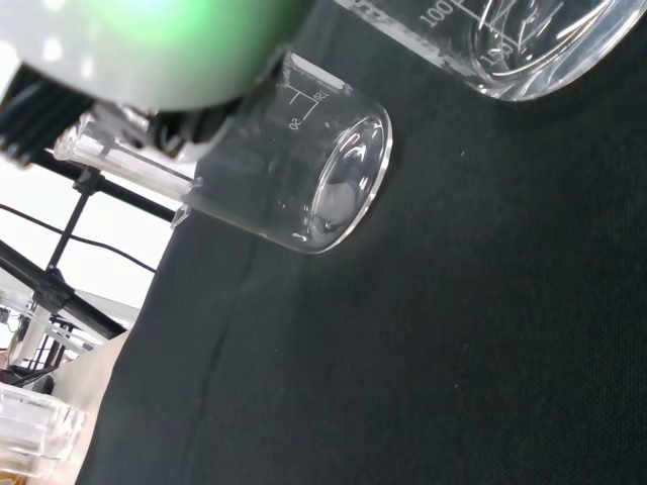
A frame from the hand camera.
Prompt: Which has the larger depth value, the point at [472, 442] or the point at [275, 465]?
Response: The point at [275, 465].

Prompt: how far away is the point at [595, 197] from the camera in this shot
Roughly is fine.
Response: 120 mm.

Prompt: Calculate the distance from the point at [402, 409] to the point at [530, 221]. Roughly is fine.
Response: 53 mm.

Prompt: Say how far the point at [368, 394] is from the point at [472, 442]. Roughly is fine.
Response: 43 mm.

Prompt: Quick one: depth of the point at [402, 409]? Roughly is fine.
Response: 147 mm.

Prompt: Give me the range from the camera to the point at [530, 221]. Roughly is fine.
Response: 134 mm.

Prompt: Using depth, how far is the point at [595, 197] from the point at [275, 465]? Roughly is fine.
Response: 127 mm.

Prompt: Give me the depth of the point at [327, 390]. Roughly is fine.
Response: 183 mm.

